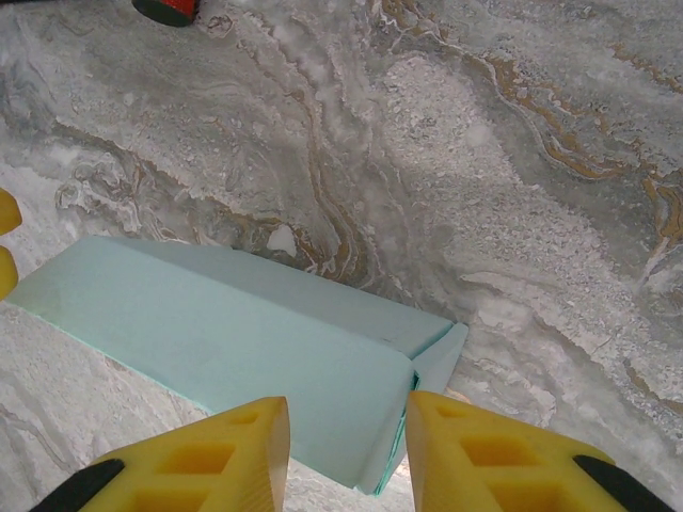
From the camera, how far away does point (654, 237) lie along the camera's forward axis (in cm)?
18.4

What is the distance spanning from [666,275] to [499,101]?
0.112m

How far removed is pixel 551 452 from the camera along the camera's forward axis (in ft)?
0.210

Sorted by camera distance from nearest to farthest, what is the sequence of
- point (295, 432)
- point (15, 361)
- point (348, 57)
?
point (295, 432) → point (348, 57) → point (15, 361)

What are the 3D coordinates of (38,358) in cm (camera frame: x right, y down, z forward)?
(-25.6, 8.6, 34.7)

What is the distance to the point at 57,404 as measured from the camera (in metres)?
0.335

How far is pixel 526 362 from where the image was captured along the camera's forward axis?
0.663 feet

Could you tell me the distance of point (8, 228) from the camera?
173 millimetres

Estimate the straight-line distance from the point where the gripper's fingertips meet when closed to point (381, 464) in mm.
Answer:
27

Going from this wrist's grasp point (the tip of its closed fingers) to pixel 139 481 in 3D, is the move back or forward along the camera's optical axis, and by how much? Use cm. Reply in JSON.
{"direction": "back", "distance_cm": 3.4}

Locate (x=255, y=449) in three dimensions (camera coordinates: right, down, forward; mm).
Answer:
(-14, 31, 67)

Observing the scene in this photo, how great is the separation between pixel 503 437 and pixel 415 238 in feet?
0.530

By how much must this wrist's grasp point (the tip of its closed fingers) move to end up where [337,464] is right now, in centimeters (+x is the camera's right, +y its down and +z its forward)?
(-0.2, 1.7, 1.1)

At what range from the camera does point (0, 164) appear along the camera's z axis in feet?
1.250

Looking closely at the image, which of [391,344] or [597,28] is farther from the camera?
[597,28]

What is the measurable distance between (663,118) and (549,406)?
0.141 metres

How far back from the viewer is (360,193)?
0.789 feet

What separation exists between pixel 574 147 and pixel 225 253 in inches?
7.47

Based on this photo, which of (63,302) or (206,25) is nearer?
(63,302)

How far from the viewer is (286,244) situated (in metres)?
0.258

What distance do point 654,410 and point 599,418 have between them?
0.87 inches

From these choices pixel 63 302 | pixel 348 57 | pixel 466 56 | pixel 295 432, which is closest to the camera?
pixel 295 432

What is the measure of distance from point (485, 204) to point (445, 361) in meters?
0.089

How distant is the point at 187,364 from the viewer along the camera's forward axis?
0.434 feet

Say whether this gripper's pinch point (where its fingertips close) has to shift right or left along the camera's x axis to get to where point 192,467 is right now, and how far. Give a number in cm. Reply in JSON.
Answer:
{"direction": "left", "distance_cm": 2.7}

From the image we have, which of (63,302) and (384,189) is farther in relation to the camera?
(384,189)

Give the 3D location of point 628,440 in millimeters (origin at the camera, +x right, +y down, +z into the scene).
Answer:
(127, 82, 184)
